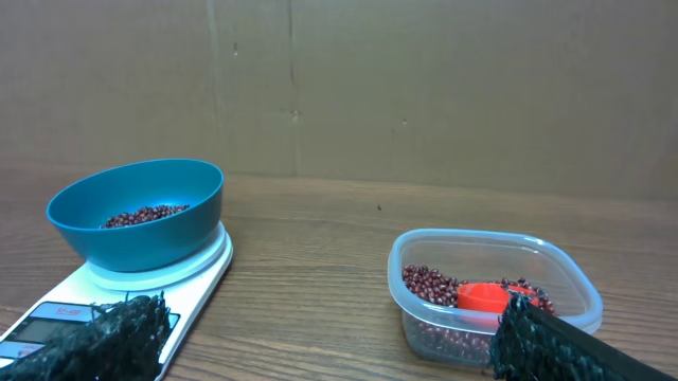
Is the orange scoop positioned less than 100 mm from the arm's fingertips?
no
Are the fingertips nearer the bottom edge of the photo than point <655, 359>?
no
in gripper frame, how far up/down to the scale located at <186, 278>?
down: 157 mm
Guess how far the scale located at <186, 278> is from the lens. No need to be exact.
around 349 mm
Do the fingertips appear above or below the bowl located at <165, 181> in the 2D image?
below
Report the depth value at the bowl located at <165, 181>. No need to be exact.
around 437 mm
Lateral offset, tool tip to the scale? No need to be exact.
left: 153 mm
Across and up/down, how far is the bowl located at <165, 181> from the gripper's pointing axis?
left: 220 mm; down: 102 mm
